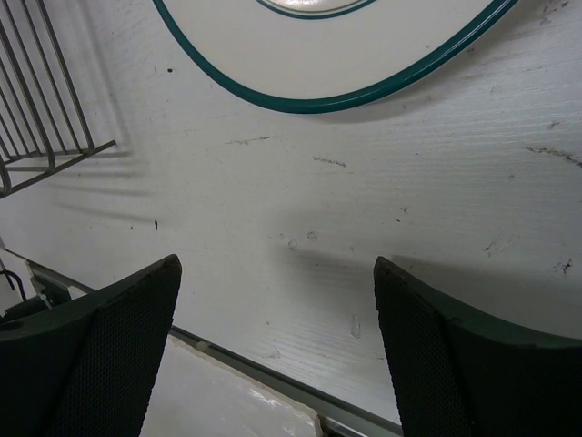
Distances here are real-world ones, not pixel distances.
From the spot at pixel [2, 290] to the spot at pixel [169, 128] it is 32 inches.
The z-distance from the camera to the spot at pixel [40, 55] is 11 inches.
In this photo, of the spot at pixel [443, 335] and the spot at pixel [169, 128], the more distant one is the spot at pixel [169, 128].
